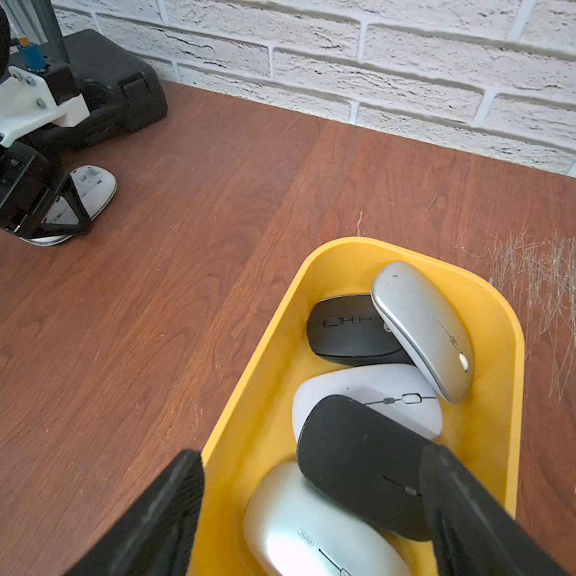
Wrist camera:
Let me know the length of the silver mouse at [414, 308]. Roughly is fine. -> 0.11 meters.
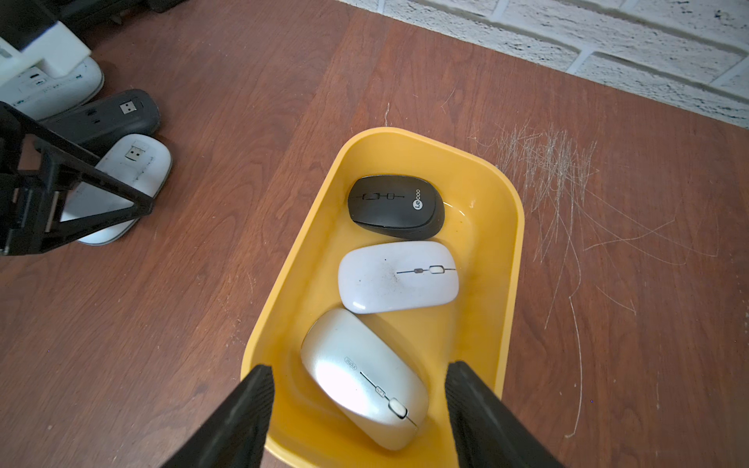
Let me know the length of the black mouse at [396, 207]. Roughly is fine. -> 0.10 meters.
